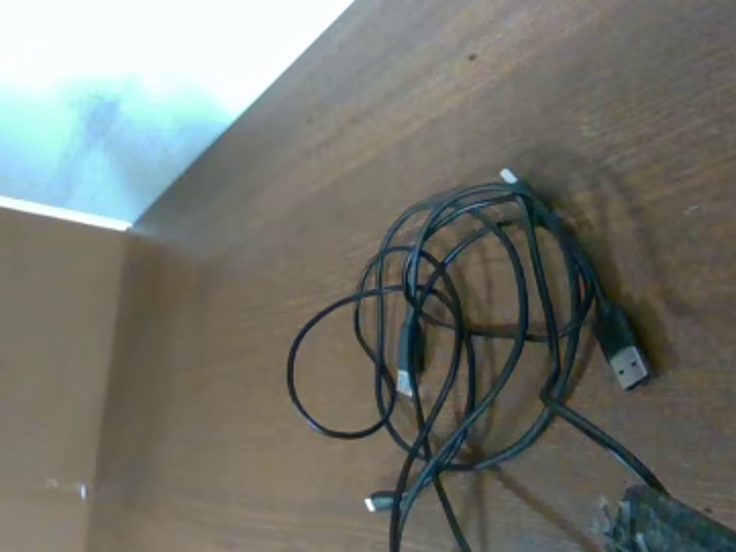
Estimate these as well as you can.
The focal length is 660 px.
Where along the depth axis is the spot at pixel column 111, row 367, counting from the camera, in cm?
99.3 cm
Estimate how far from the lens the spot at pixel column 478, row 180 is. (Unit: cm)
35.5 cm
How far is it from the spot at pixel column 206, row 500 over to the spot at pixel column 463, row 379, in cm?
34.8 cm
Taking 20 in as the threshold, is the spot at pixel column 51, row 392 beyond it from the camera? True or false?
True
